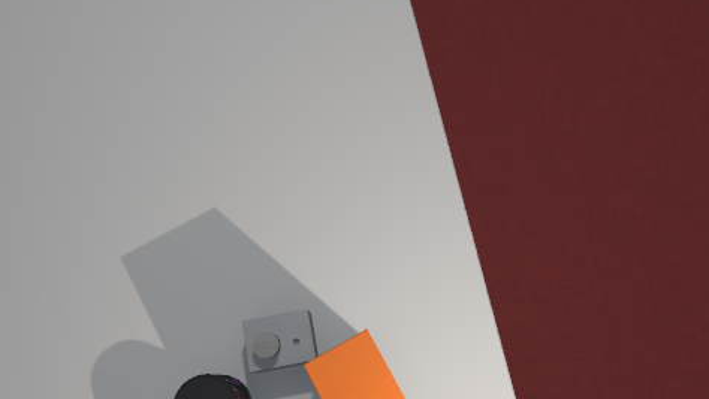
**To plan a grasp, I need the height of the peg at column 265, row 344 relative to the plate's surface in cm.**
2.3 centimetres

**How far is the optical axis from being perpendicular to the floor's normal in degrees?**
78°

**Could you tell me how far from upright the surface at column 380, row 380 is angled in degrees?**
90°

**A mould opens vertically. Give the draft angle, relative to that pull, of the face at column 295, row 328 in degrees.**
90°

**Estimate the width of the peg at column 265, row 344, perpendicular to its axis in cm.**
3.0 centimetres

